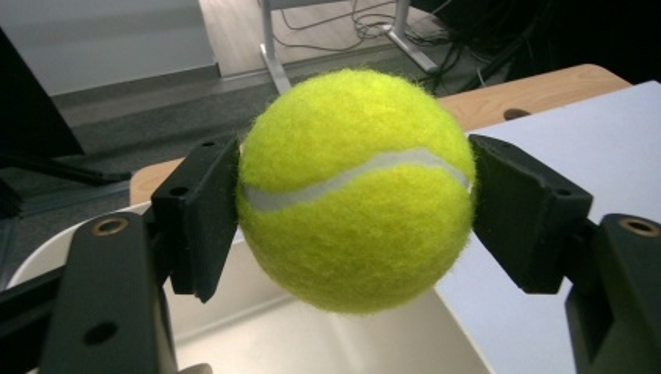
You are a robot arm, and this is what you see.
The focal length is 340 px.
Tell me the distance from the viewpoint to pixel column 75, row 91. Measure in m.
Around 1.5 meters.

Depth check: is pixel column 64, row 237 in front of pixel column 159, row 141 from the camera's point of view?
Yes.

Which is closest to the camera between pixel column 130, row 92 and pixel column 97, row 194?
Pixel column 97, row 194.

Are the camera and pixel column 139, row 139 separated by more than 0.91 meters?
Yes.

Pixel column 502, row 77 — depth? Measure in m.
Around 1.6 meters.

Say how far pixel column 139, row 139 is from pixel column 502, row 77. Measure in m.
Around 1.7 meters.

